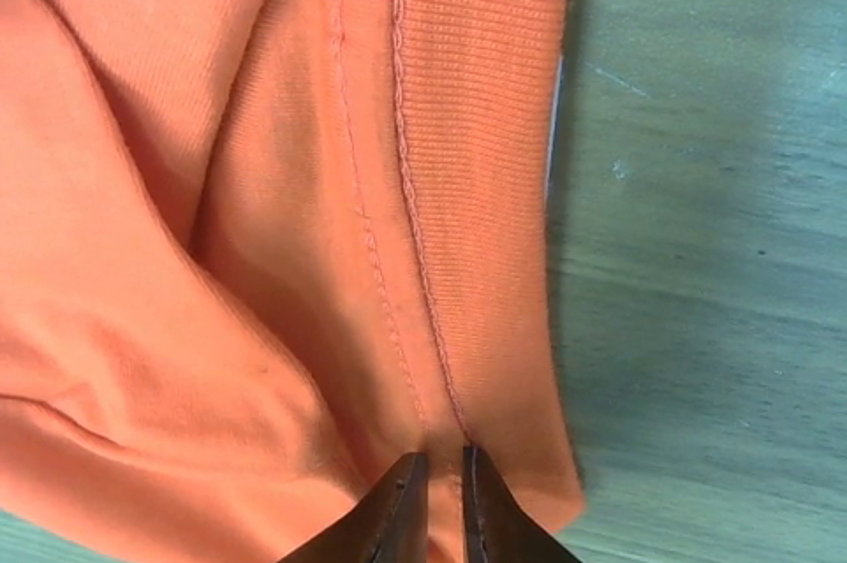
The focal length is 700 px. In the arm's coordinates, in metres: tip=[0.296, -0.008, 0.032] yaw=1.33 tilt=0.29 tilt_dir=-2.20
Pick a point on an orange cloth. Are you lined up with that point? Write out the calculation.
Orange cloth: at (224, 190)
Going straight down, the gripper lands at: (444, 463)
Error right in the image ≈ -0.035 m
Error up in the image ≈ 0.062 m
Image right, in the arm's axes = (cos(yaw), sin(yaw)) = (cos(1.33), sin(1.33)) = (0.238, 0.971)
Image up, in the arm's axes = (-sin(yaw), cos(yaw)) = (-0.971, 0.238)
Move = error right * image right + error up * image up = -0.035 * (0.238, 0.971) + 0.062 * (-0.971, 0.238) = (-0.069, -0.019) m
New position = tip + move = (0.296, -0.008) + (-0.069, -0.019) = (0.227, -0.027) m
Distance to move = sqrt((-0.069)^2 + (-0.019)^2) = 0.072 m
Lined up (within 0.02 m)? 0.072 >= 0.02, so no
